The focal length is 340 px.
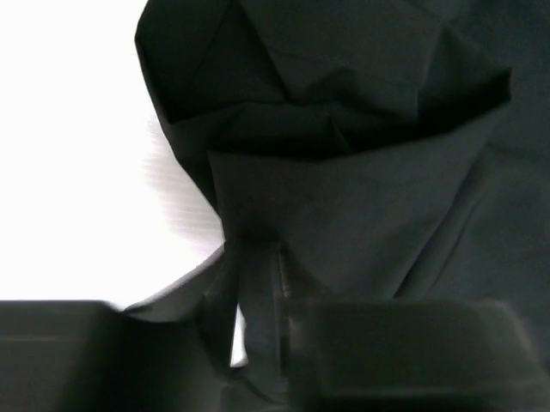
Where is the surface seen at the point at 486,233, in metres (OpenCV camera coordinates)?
(0.114, 0.012, 0.174)

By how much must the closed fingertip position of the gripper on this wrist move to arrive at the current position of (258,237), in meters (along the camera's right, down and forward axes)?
(0.001, -0.004, 0.006)

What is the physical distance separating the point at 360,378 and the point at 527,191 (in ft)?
0.56

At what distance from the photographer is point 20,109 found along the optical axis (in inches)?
5.14

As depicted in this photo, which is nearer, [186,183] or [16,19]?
[16,19]

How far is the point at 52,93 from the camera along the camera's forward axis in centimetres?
12.9

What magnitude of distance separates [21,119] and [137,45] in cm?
5.8

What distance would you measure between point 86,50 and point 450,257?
193 mm

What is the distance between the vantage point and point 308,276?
0.10 meters

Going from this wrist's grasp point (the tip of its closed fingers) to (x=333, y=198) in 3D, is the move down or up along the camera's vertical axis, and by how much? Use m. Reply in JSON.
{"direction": "up", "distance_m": 0.021}

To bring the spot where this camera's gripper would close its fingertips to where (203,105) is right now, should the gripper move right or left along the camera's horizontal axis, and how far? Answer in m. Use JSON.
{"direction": "left", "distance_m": 0.020}

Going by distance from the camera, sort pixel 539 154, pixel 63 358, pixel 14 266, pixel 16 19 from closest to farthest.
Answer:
pixel 63 358 → pixel 16 19 → pixel 539 154 → pixel 14 266

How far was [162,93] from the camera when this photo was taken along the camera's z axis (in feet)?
0.42

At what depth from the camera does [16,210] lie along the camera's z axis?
0.514 ft

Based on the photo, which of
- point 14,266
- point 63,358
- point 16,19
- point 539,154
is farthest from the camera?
point 14,266

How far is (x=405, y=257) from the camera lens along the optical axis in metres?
0.17

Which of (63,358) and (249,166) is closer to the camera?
(63,358)

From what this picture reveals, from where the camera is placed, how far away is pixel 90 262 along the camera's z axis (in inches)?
7.07

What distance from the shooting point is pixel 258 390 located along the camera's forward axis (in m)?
0.24

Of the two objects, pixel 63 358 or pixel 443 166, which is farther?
pixel 443 166

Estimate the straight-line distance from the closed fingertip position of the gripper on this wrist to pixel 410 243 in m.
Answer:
0.07

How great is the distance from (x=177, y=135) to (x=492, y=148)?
0.13 meters

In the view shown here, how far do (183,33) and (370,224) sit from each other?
10.6cm

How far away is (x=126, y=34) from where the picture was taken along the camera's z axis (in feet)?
0.39

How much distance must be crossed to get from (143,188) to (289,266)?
0.284 ft

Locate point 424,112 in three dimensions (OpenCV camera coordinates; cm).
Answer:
(6.1, -3.8, 13.2)

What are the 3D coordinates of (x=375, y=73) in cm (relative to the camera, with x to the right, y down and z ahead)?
(3.8, -4.8, 11.8)
